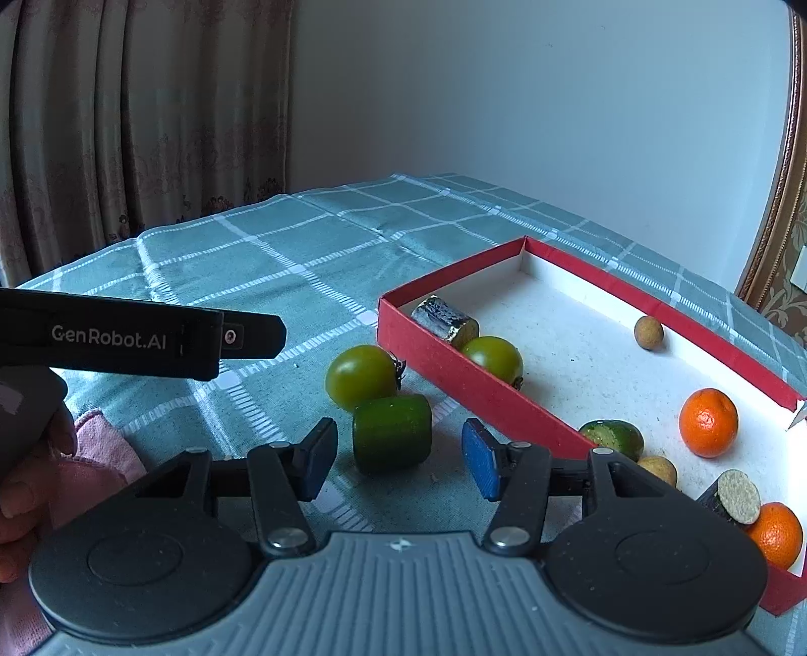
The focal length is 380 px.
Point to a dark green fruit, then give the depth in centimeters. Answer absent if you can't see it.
(x=614, y=437), 14.8 cm
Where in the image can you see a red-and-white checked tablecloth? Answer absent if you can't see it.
absent
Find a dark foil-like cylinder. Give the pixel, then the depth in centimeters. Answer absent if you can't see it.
(x=443, y=321), 19.8 cm
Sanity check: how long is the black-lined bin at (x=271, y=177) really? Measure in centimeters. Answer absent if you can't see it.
absent
